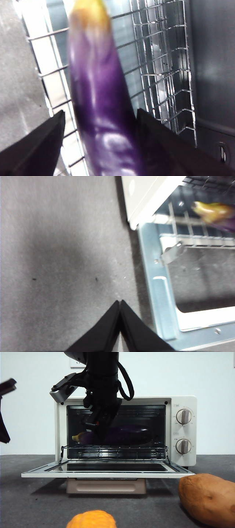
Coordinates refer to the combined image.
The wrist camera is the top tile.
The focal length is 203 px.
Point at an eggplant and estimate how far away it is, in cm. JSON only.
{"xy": [101, 95], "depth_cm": 11.3}
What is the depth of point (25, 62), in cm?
19.2
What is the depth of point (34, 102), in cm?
20.1
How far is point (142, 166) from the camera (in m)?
0.108
